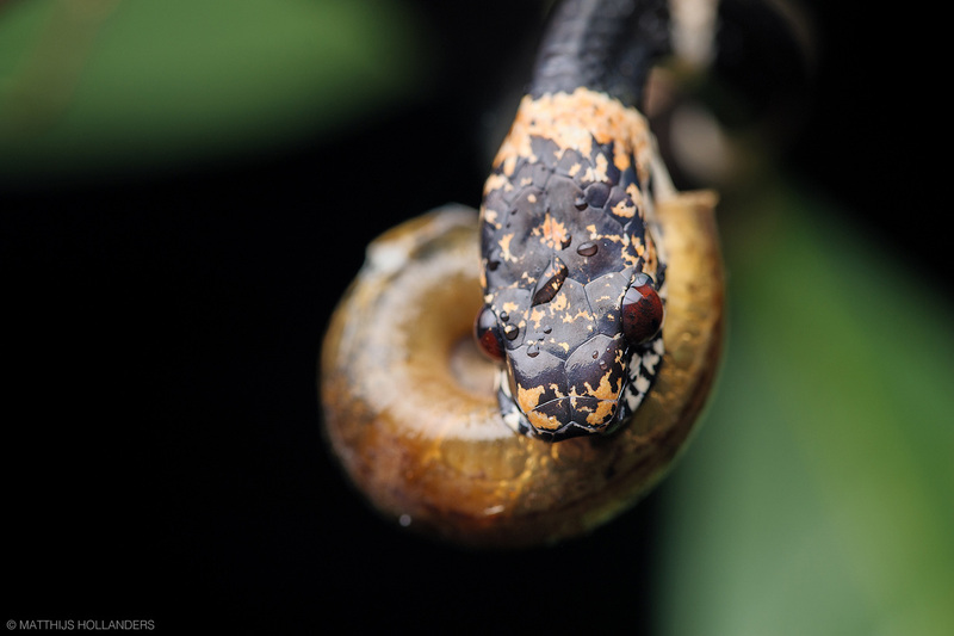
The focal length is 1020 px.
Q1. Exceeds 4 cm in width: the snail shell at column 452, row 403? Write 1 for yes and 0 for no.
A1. 0

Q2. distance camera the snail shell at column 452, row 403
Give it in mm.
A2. 62 mm

